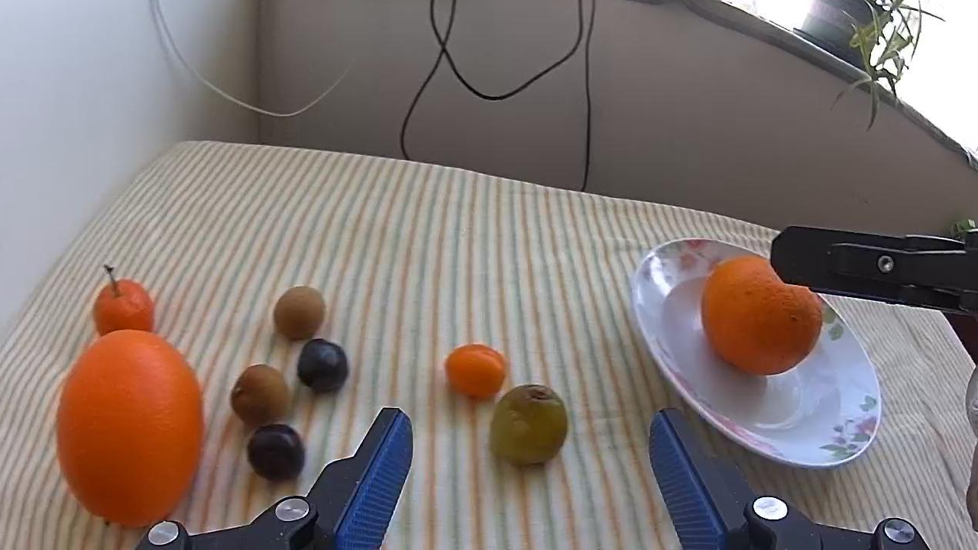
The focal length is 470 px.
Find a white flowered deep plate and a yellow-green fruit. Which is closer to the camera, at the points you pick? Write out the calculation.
White flowered deep plate: pixel (817, 412), depth ≈ 23.6 cm
Yellow-green fruit: pixel (529, 422), depth ≈ 18.1 cm
Depths: 18.1 < 23.6
Closer: yellow-green fruit
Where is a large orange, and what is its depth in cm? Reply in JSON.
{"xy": [762, 322], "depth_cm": 22.6}
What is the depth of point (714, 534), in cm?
7.0
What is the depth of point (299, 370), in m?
0.19
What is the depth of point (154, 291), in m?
0.20
